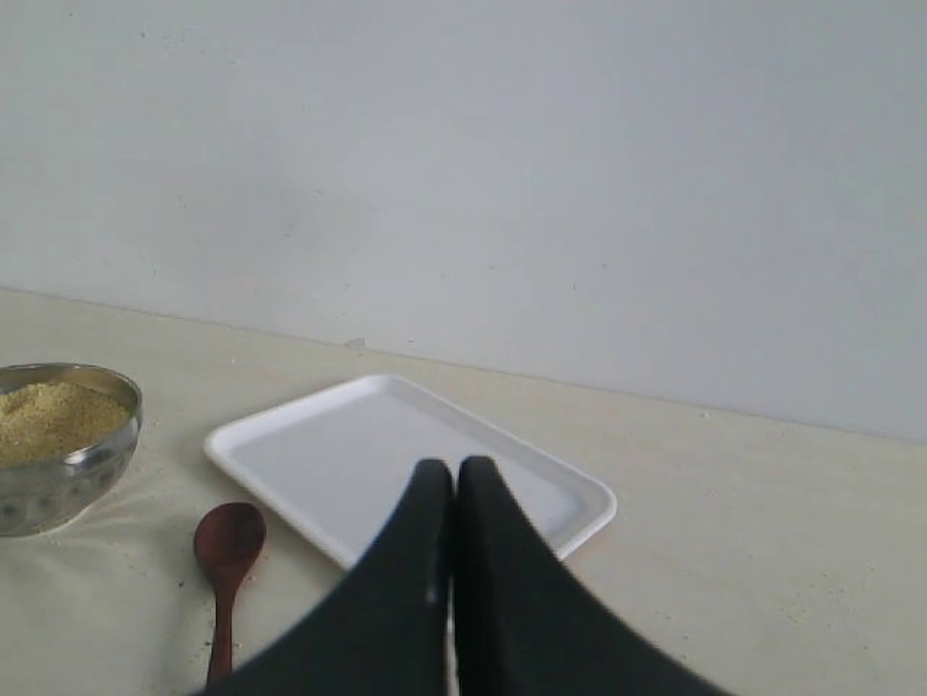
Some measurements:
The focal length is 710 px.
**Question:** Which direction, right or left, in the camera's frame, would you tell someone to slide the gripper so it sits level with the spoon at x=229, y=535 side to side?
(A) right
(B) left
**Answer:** B

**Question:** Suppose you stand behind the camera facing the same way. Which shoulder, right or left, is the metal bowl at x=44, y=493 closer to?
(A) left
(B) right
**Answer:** A

